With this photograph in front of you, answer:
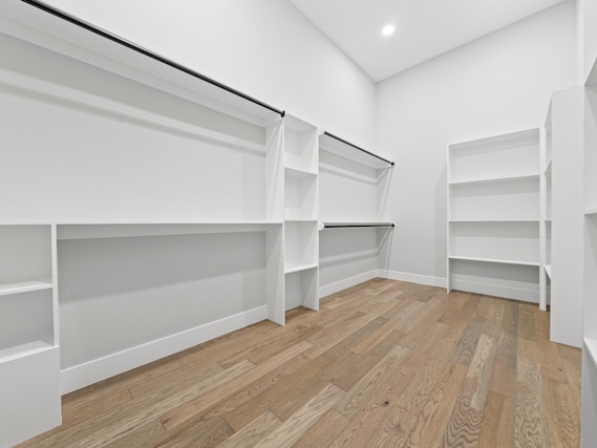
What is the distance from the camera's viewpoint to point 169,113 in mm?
1668

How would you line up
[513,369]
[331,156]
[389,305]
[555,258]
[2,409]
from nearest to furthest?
[2,409] < [513,369] < [555,258] < [389,305] < [331,156]

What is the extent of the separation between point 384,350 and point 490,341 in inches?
31.7

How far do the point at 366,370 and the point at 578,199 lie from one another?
1.86 meters

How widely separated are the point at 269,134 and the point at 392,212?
2213 millimetres

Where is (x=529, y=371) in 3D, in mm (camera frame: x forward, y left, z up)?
(1372, -1334, -853)

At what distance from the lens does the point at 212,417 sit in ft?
3.75

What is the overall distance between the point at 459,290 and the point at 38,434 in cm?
360

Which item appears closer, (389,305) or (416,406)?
(416,406)

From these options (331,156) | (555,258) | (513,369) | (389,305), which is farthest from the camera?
(331,156)

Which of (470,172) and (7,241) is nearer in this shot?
(7,241)

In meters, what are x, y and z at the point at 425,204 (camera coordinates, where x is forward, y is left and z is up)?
(3.23, -1.70, 0.26)

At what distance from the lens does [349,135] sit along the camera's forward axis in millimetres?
3268

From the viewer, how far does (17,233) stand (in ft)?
3.96

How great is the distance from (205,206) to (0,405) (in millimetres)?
1265

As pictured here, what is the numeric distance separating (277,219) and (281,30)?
6.06ft

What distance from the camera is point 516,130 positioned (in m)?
2.48

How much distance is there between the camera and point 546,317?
2.11 meters

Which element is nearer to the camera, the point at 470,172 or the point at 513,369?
the point at 513,369

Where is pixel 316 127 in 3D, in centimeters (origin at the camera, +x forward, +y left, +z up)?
(233, -18, 90)

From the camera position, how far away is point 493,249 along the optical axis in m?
2.73

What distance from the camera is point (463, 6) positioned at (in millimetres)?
2452

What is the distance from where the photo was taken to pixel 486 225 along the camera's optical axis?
2.79 m
